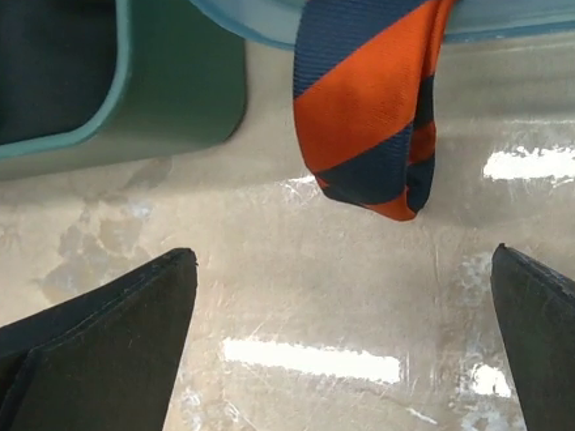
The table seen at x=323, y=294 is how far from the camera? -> about 22.5 cm
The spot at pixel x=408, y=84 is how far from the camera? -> about 12.8 cm
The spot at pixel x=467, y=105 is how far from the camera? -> about 19.5 cm
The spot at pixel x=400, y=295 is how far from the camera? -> about 20.9 cm
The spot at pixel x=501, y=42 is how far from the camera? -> about 18.9 cm
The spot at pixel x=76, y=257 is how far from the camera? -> about 29.7 cm
